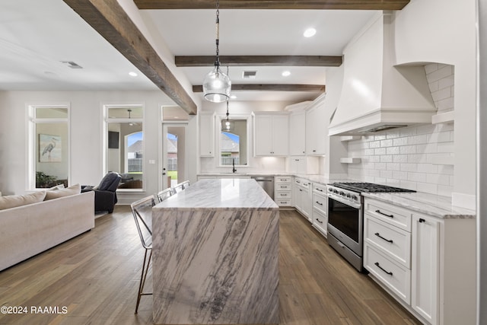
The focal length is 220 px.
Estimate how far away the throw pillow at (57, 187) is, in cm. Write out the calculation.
Opposite edges: (49, 189), (64, 186)
Actual size ≈ 26.4 cm
Size in pixels = √((64 − 49)² + (189 − 186)²) = 15 px
Distance from the camera = focal length × actual size / size in pixels = 220 × 26.4 / 15 = 387.2 cm
